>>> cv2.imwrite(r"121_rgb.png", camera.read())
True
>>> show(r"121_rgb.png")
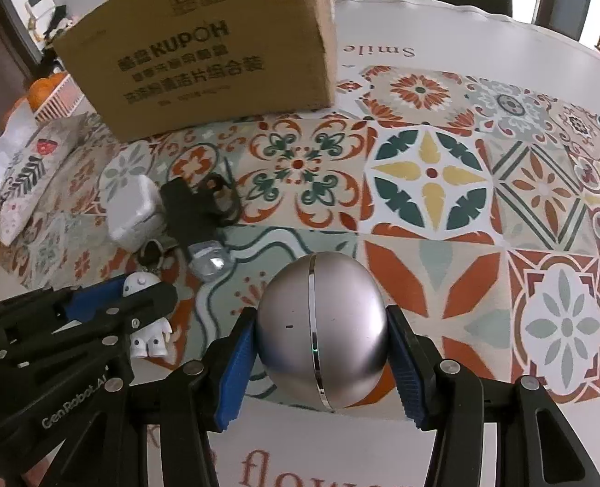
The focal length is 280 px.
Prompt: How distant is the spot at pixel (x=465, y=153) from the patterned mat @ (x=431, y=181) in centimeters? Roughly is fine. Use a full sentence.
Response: In the real scene, the patterned mat @ (x=431, y=181) and the spot at pixel (x=465, y=153) are separated by 4 centimetres, point to point.

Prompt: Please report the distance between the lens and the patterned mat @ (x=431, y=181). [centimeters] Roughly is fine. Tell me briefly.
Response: The patterned mat @ (x=431, y=181) sits 17 centimetres from the camera.

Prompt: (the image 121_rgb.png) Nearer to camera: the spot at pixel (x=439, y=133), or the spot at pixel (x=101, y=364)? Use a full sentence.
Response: Between the spot at pixel (x=439, y=133) and the spot at pixel (x=101, y=364), the one that comes first in depth is the spot at pixel (x=101, y=364).

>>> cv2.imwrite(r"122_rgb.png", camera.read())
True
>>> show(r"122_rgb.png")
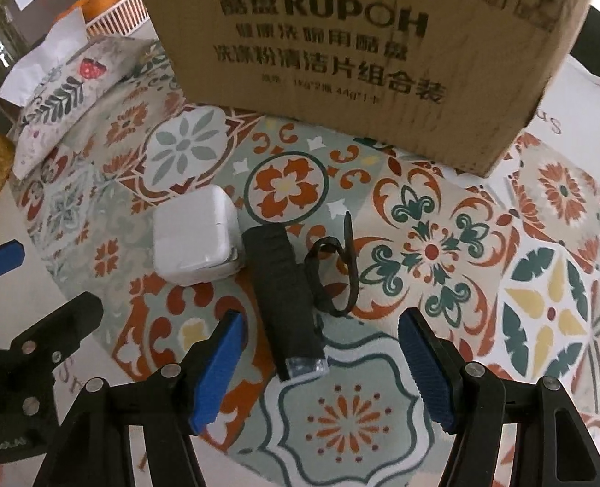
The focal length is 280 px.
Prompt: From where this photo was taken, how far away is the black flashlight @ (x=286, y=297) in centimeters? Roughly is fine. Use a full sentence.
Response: The black flashlight @ (x=286, y=297) has a depth from the camera of 12 centimetres.

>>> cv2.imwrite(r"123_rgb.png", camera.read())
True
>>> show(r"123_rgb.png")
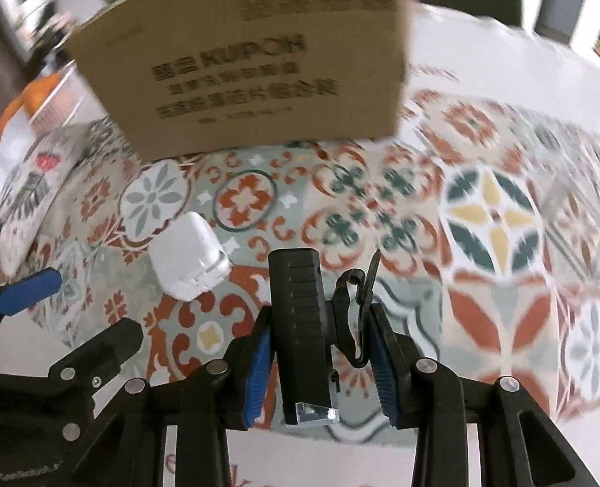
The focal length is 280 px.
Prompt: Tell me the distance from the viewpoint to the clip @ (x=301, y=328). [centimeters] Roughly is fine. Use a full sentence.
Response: The clip @ (x=301, y=328) has a depth from the camera of 11 centimetres.

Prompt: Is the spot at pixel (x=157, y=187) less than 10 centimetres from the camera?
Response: nope

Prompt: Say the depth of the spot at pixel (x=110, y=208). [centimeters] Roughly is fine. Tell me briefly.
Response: The spot at pixel (x=110, y=208) sits 23 centimetres from the camera.

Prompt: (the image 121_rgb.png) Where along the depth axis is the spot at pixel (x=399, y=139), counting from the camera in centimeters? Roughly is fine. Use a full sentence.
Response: The spot at pixel (x=399, y=139) lies at roughly 19 centimetres from the camera.

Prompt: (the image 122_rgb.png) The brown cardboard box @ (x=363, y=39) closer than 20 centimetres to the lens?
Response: yep

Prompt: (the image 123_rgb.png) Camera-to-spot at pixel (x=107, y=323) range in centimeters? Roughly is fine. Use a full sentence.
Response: The spot at pixel (x=107, y=323) appears at a camera distance of 18 centimetres.

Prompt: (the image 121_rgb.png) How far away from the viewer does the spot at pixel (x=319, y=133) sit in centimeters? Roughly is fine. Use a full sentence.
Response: The spot at pixel (x=319, y=133) is at a depth of 20 centimetres.

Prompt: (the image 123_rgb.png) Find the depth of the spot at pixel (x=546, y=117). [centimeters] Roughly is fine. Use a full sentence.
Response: The z-distance from the camera to the spot at pixel (x=546, y=117) is 20 centimetres.

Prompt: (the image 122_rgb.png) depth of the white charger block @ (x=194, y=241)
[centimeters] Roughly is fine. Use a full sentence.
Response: The camera's distance to the white charger block @ (x=194, y=241) comes out to 13 centimetres.

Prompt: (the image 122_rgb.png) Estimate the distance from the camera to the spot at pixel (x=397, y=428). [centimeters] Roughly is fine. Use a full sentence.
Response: Along the camera's viewing axis, the spot at pixel (x=397, y=428) is 11 centimetres out.

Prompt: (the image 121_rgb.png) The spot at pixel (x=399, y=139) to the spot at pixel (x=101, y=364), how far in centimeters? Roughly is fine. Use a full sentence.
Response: The distance of the spot at pixel (x=399, y=139) from the spot at pixel (x=101, y=364) is about 21 centimetres.

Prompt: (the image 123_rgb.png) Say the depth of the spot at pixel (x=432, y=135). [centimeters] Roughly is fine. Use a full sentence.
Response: The camera depth at the spot at pixel (x=432, y=135) is 20 centimetres.

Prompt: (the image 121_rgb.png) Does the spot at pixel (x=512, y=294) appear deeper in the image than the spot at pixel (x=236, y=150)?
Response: nope

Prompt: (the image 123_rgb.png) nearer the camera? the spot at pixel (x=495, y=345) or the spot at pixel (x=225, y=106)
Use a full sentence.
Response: Weighing the spot at pixel (x=495, y=345) against the spot at pixel (x=225, y=106) for camera distance, the nearer is the spot at pixel (x=495, y=345).

